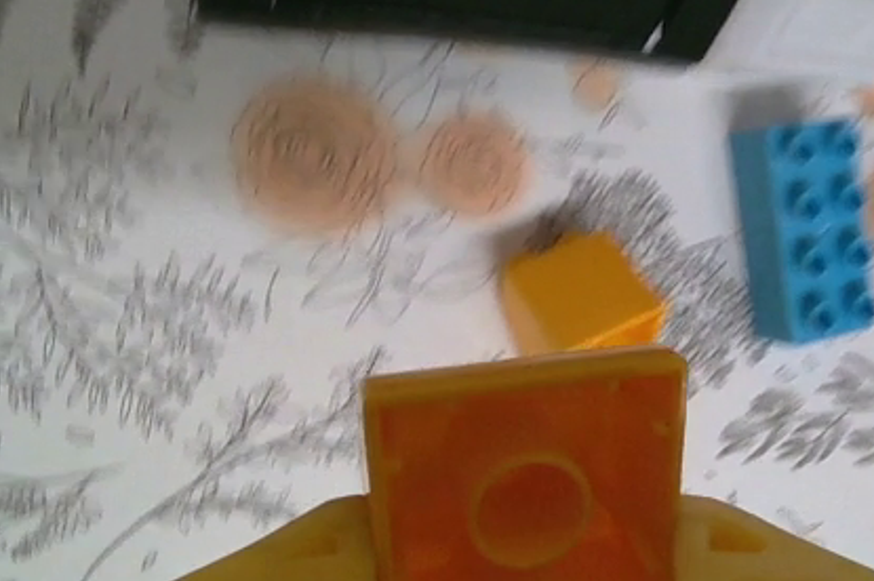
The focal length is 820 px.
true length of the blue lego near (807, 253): 2.4in
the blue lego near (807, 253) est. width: 1.3in
